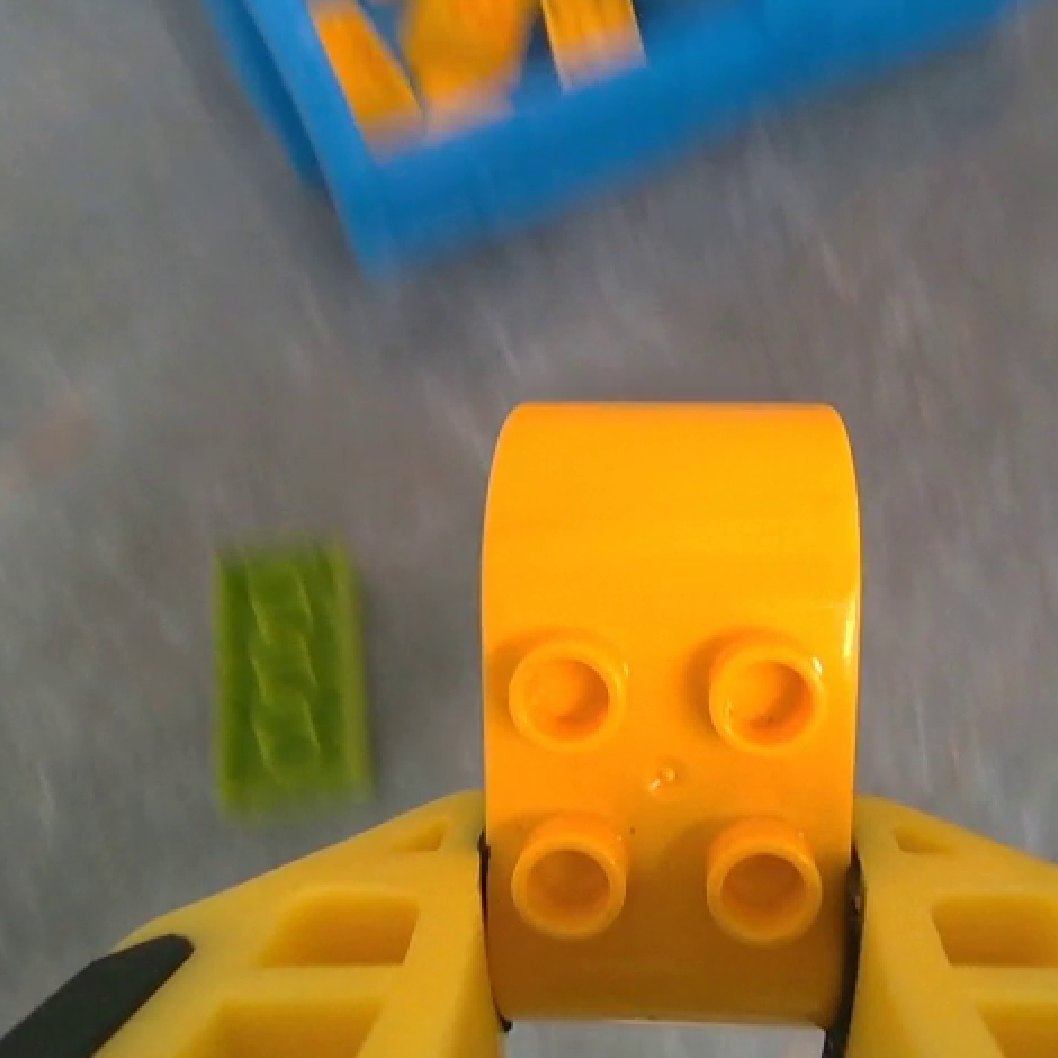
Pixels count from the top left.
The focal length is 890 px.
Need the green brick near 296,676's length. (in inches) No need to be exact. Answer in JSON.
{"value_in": 3}

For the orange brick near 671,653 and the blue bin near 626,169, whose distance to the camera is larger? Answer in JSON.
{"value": "blue bin"}

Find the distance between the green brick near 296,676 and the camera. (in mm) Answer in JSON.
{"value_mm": 217}

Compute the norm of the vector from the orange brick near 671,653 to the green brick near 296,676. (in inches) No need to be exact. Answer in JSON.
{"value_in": 7}

